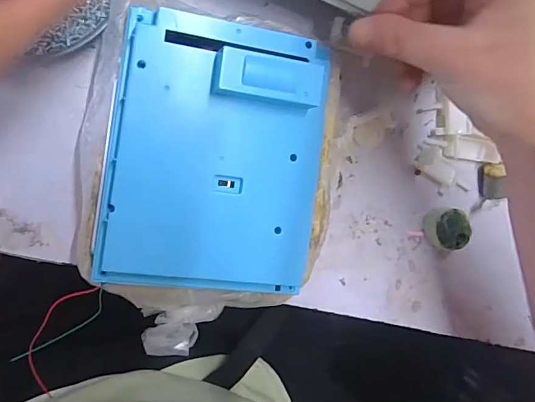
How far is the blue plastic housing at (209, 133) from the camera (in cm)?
24.4
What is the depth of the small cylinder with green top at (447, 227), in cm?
33.3
